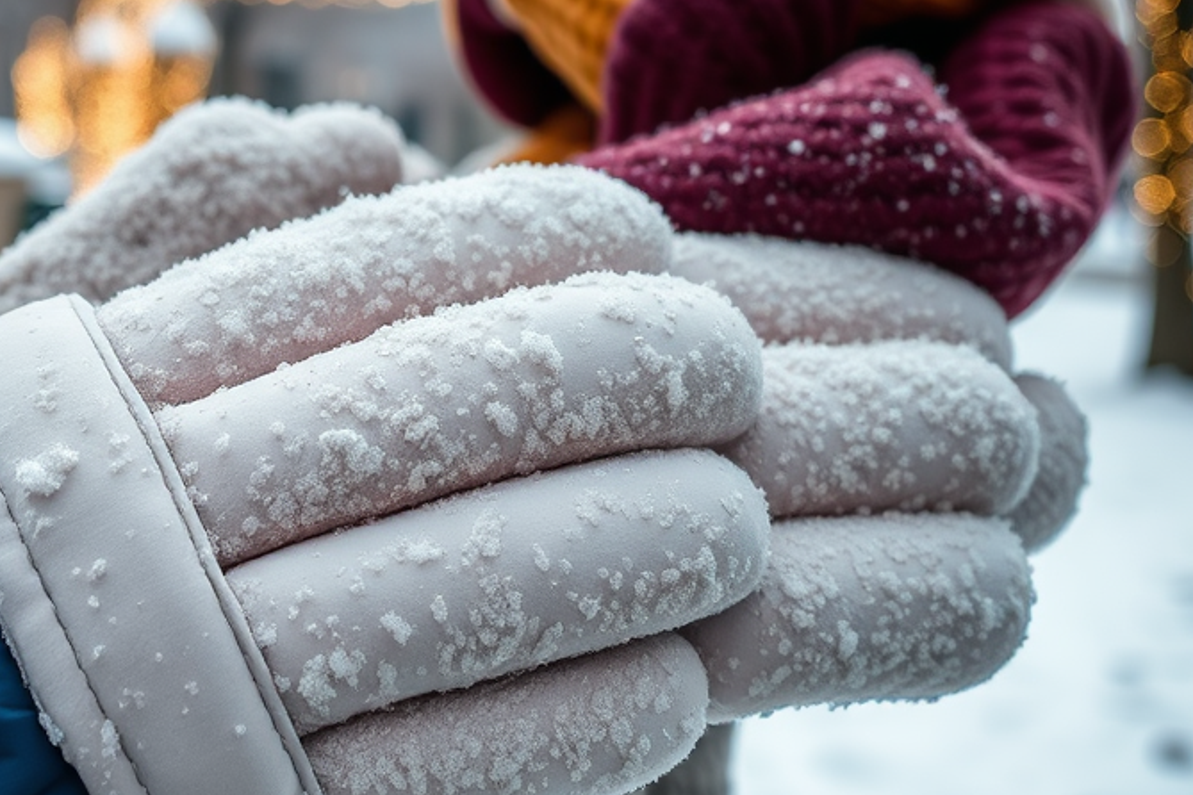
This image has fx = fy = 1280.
From the viewpoint of this photo, the padded white glove cuff at x=102, y=663 is 10.7 in away.
The camera sees the white puffy mitten at x=361, y=526 at a depth of 11.8 in.
In this image, the depth of point x=88, y=507 is roughly 10.9 in.
Going straight from the padded white glove cuff at x=102, y=663 to the white puffy mitten at x=361, y=526 covers 2.6 in.
Between point x=398, y=289 and point x=125, y=223, the greater distance from the camera belongs to point x=125, y=223.
